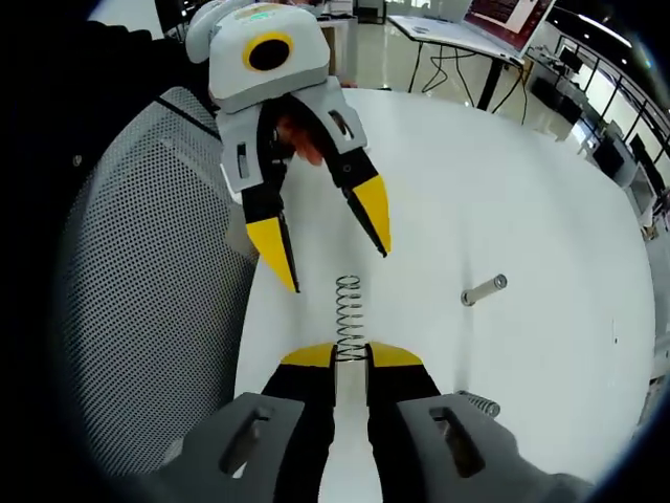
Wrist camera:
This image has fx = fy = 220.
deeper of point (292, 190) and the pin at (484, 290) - point (292, 190)
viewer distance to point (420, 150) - 11 in
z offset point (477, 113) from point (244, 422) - 11 in
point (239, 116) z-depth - 5 in
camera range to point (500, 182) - 10 in
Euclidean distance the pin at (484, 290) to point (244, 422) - 7 in
